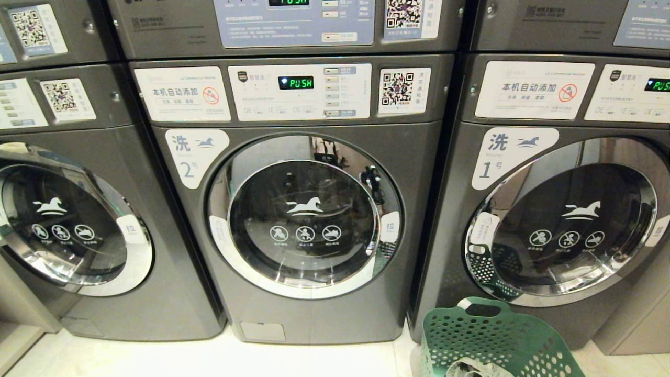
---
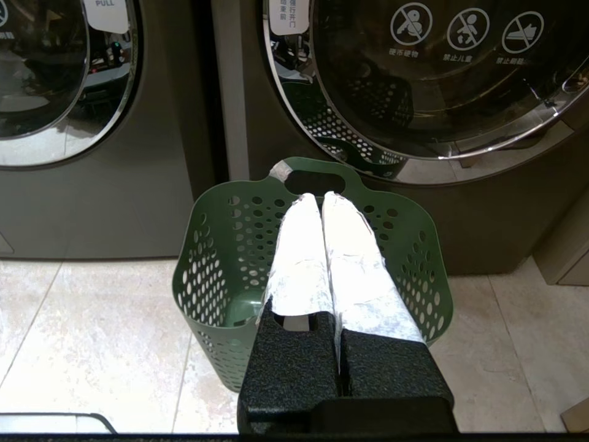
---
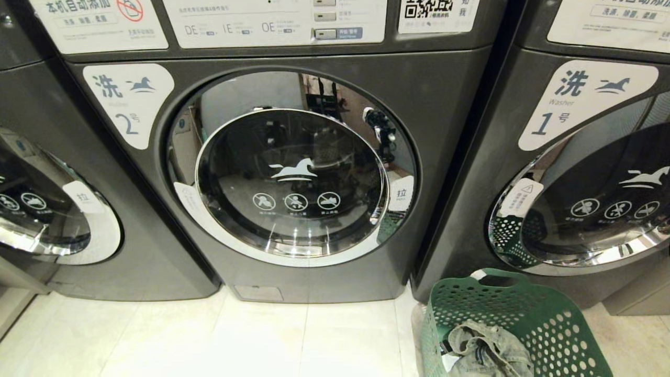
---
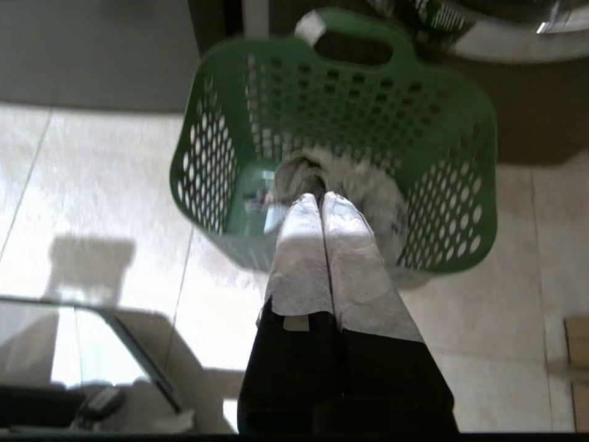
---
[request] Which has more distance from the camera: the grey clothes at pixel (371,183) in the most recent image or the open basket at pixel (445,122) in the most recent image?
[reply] The grey clothes.
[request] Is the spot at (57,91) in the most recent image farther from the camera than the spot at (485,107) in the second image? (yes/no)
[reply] Yes.
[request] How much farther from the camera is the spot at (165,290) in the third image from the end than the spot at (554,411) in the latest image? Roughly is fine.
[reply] 0.20m.
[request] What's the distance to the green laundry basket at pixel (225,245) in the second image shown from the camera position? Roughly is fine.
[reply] 0.74m.
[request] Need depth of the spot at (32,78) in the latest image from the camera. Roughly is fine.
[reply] 0.71m.
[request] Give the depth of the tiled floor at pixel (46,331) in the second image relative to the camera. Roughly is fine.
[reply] 0.80m.
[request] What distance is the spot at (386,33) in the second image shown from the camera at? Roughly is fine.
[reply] 0.53m.
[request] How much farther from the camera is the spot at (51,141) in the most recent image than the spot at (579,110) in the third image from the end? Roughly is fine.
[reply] 0.17m.
